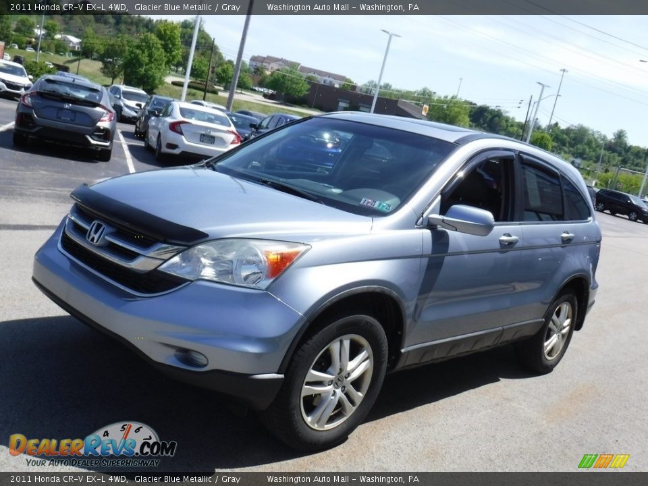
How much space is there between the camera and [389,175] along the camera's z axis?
4438 mm

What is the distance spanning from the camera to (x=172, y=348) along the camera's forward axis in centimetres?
329

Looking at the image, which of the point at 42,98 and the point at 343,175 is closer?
the point at 343,175

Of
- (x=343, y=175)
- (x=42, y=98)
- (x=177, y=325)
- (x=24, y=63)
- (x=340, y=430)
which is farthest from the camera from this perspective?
(x=24, y=63)

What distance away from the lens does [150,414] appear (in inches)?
152

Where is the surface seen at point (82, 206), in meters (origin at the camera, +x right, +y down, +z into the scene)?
(-1.34, -0.20, 3.98)

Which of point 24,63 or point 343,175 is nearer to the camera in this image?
point 343,175

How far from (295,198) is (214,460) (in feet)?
4.87

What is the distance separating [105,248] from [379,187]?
1.64m

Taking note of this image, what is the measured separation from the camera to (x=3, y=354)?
4.25 metres

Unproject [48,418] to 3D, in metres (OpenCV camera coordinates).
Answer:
(-1.37, 0.87, 3.57)

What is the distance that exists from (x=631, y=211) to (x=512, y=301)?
1684 inches

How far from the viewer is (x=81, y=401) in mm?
3830

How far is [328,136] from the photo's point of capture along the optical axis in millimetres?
5023

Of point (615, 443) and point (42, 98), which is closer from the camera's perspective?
point (615, 443)

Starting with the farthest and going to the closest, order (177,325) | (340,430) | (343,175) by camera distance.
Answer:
1. (343,175)
2. (340,430)
3. (177,325)

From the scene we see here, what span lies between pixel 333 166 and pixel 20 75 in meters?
32.2

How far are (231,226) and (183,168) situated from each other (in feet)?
4.79

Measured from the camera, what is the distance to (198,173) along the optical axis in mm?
4547

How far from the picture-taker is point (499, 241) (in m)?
4.76

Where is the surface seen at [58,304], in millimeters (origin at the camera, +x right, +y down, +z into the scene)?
(-1415, 326, 3842)

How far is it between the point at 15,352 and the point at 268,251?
6.29 ft

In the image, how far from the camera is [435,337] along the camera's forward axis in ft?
14.5
